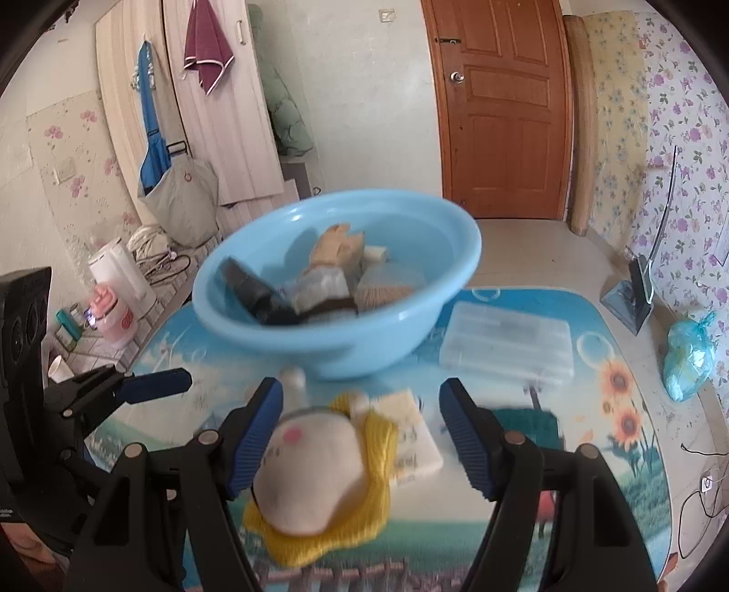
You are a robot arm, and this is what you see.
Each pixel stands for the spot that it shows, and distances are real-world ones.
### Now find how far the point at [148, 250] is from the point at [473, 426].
112.6 cm.

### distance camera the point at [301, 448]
12.1 cm.

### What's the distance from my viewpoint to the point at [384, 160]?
140.6 cm.

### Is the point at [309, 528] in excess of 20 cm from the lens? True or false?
False.

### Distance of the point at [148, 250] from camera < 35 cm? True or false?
False.

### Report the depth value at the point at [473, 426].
7.9 cm.

